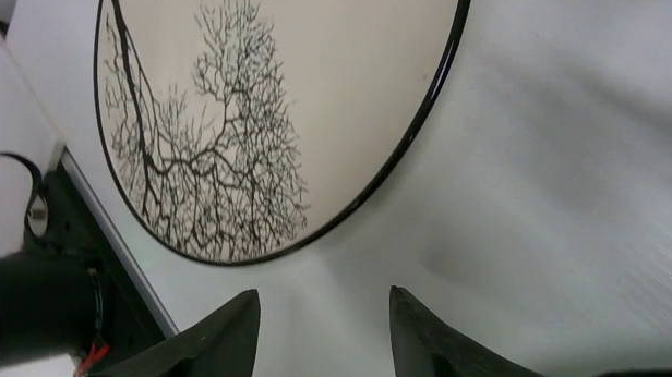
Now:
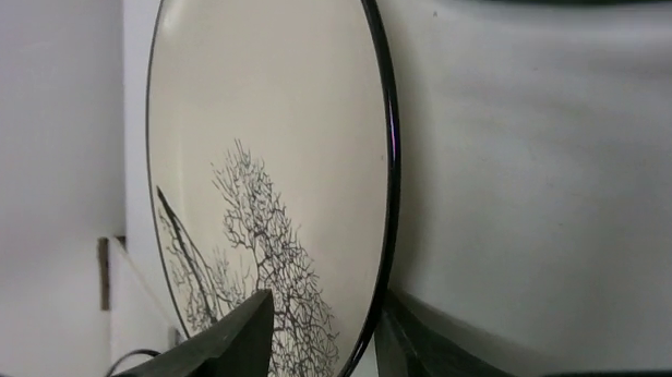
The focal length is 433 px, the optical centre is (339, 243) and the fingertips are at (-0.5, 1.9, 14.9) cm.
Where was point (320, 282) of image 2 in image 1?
[300, 158]
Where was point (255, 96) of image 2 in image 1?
out of view
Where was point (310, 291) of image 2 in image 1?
[284, 162]
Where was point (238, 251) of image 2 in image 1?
[204, 99]
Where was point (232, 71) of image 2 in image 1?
out of view
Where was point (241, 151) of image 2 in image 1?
[247, 2]
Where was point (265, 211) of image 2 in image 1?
[256, 73]
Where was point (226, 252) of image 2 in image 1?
[187, 94]
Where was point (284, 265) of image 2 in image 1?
[260, 130]
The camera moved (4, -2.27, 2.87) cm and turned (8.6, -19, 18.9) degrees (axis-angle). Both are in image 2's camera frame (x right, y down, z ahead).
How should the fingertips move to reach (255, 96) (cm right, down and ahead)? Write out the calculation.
In image 1: out of view, so can't triangulate
Depth ~ 17.4 cm
Right of the camera = (x - centre x) * depth / focal length = (255 - 339) * 17.4 / 433 = -3.4 cm
Down from the camera = (y - centre y) * depth / focal length = (96 - 243) * 17.4 / 433 = -5.9 cm
From the fingertips = (right, down, depth) - fingertips = (-3.4, -5.9, 17.4) - (-0.5, 1.9, 14.9) = (-2.9, -7.8, 2.5) cm
Between the fingers? no
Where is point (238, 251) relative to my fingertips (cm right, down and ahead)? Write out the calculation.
In image 1: (204, 99)
Lens distortion: small
Without the rotation = (204, 99) rotated by (-8.6, 19, -18.9) degrees = (326, 198)
Shift in x = 326 - 238 = 88 px
Pixels from centre = 326 - 339 = -13 px
Depth = (focal length * move right - pixels from centre * move ahead) / shift = (433 * 4 - (-13) * 2.87) / 88 = (1732 - (-37.31)) / 88 = 1769.31 / 88 = 20.1 cm
Right of the camera = (x - centre x) * depth / focal length = (238 - 339) * 20.1 / 433 = -4.7 cm
Down from the camera = (y - centre y) * depth / focal length = (251 - 243) * 20.1 / 433 = 0.4 cm
From the fingertips = (right, down, depth) - fingertips = (-4.7, 0.4, 20.1) - (-0.5, 1.9, 14.9) = (-4.2, -1.5, 5.2) cm
Between the fingers? no
